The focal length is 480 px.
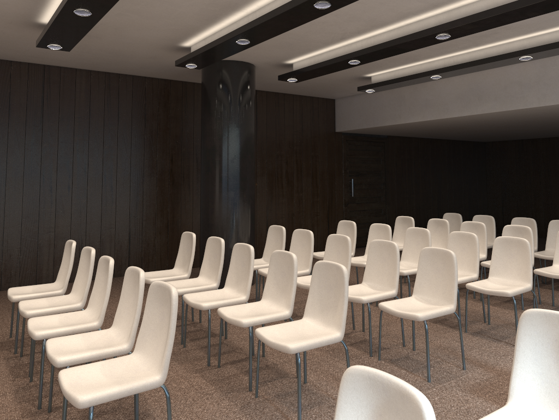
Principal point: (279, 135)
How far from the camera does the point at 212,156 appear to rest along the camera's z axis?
6.67 metres

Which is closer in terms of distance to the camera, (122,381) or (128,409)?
(122,381)

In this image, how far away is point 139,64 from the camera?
6965 mm

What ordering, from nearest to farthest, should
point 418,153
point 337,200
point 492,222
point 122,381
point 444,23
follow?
point 122,381
point 444,23
point 492,222
point 337,200
point 418,153

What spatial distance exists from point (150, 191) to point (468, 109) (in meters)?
5.22

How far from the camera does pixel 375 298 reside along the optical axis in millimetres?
4138

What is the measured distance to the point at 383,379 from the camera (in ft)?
4.74

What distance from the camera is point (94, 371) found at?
2.57 meters

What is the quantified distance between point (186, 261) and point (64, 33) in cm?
270

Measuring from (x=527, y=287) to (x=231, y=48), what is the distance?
3.80 m

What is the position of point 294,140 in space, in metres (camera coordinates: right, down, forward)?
(0.30, 0.10, 9.44)

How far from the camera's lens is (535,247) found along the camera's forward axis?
683 centimetres

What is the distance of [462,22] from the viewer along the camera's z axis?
4521 millimetres

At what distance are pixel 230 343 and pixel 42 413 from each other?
5.53 feet

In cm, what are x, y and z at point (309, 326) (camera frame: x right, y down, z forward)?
(21, 133, 335)

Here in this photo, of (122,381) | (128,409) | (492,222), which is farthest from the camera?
(492,222)

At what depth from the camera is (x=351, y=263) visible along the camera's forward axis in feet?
19.3

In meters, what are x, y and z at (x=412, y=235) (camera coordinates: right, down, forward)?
(1.61, 1.21, 5.79)

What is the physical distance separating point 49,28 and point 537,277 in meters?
6.00

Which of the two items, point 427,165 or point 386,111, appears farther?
point 427,165

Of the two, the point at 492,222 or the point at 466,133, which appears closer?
the point at 492,222

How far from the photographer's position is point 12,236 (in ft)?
21.5

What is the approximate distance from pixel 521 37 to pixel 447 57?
1.08 m
